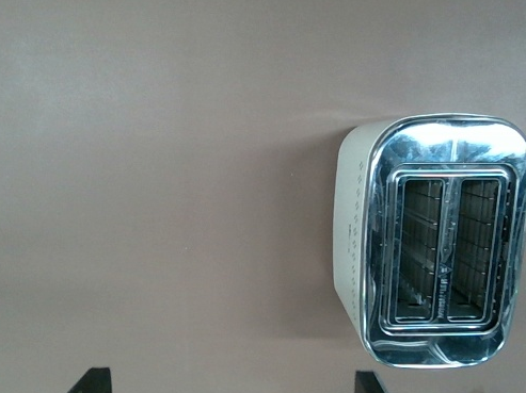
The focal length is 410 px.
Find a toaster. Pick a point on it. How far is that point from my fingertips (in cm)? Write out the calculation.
Where the fingertips would meet: pixel (236, 379), depth: about 16.4 cm
Toaster: pixel (443, 239), depth: about 38.6 cm
Forward = object depth - fingertip depth = 38.6 - 16.4 = 22.2 cm
Right of the fingertips: about 17.9 cm
Down from the fingertips: about -5.1 cm
Total distance = sqrt(forward^2 + right^2 + down^2) = sqrt(22.2^2 + 17.9^2 + (-5.1)^2) = 29.0 cm
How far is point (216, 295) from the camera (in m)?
0.58
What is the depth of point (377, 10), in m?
0.51
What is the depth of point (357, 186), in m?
0.41
